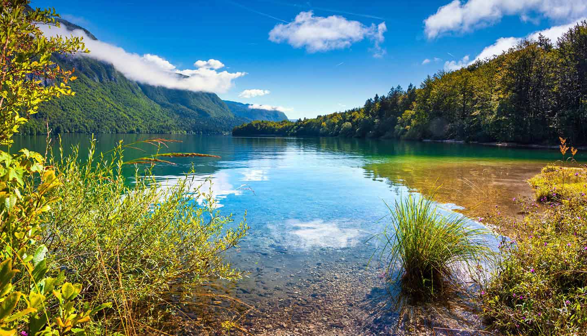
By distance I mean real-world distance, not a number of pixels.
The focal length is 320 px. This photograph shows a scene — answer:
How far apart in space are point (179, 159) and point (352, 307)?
123 feet

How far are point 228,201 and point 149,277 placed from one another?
34.2ft

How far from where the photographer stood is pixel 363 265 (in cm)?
770

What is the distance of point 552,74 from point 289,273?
69262mm

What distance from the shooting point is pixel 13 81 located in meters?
3.02

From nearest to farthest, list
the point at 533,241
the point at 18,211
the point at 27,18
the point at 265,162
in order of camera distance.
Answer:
the point at 18,211
the point at 27,18
the point at 533,241
the point at 265,162

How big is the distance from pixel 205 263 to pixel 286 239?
4460mm

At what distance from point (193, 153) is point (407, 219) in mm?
4967

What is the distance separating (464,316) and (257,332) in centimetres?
345

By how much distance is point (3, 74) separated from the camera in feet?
7.61

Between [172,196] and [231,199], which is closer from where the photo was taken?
[172,196]

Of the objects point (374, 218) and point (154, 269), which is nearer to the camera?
point (154, 269)

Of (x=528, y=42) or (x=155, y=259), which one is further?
(x=528, y=42)

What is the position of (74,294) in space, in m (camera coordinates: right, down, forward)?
(-1.09, 0.63, 1.57)

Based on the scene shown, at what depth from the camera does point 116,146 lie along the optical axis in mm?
4461

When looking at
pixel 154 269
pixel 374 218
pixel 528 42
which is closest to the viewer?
pixel 154 269

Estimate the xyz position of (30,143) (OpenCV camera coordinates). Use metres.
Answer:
(-54.82, -5.10, 65.88)

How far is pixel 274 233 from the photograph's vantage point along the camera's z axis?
10273 millimetres

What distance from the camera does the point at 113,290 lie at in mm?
3324

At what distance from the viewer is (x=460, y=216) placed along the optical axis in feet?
36.5

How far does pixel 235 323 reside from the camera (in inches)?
208

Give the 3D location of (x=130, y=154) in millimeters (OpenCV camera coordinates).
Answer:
(-22477, -1852, 43469)

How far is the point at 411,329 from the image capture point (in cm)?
509
